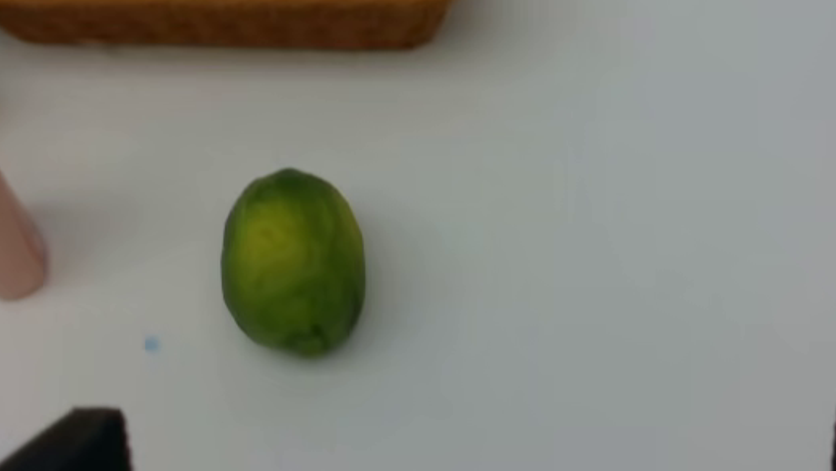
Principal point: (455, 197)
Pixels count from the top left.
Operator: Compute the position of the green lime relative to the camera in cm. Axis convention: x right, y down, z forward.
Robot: [-6.2, 2.5, 37.2]
